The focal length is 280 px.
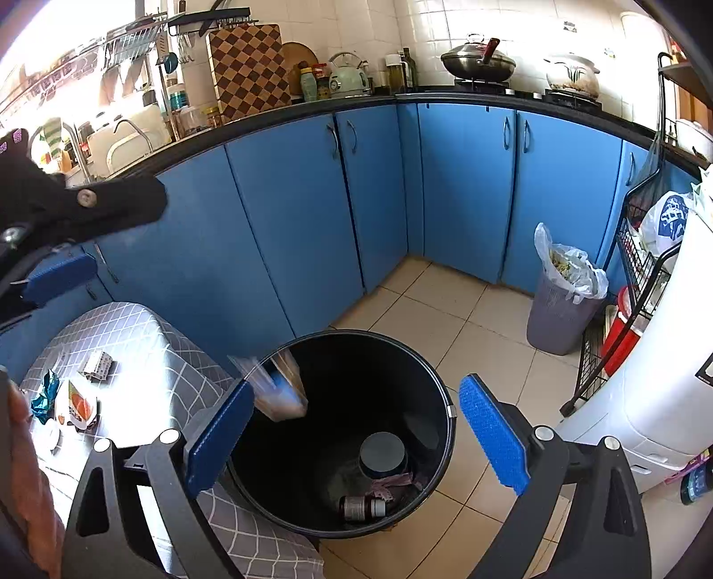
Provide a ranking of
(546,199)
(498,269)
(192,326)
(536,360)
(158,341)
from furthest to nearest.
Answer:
(498,269), (536,360), (546,199), (192,326), (158,341)

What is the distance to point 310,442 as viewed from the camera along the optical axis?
1.303ft

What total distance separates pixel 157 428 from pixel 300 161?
69.8 centimetres

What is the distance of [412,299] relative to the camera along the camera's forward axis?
1.130 metres

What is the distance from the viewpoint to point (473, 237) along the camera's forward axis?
40.37 inches

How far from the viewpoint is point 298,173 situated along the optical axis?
0.674 metres

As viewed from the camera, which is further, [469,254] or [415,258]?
[415,258]

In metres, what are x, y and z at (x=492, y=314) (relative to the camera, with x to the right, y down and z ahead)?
(0.544, 0.047, 1.003)

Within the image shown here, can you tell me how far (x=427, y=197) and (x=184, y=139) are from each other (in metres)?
0.919

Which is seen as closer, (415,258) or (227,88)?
(227,88)

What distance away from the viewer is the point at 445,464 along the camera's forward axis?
0.618 feet

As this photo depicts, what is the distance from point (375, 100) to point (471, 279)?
0.856 meters

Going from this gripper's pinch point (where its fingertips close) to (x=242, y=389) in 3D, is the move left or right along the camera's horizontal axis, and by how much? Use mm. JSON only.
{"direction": "left", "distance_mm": 45}

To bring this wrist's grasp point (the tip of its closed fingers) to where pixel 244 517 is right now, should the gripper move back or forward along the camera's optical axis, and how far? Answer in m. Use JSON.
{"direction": "forward", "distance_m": 0.037}

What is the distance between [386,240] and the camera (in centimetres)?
111.9

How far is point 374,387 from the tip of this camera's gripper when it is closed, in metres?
0.242

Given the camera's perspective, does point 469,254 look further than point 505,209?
Yes

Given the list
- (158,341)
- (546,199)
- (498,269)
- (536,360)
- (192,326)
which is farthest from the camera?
(498,269)

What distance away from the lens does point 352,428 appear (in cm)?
42.9

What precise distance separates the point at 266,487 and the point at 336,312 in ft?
2.668

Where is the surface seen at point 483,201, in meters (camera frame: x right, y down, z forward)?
(0.474, -0.375, 0.897)

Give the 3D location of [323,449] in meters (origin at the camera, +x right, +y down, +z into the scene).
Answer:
(-0.054, 0.245, 0.409)

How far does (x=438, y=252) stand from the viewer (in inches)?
47.35

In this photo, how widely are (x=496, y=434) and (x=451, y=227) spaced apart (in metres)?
1.116

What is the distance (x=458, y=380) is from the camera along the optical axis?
2.681ft

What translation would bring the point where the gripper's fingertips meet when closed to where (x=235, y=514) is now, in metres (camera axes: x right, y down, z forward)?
(-0.101, 0.139, 0.030)

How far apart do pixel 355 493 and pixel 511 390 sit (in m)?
0.629
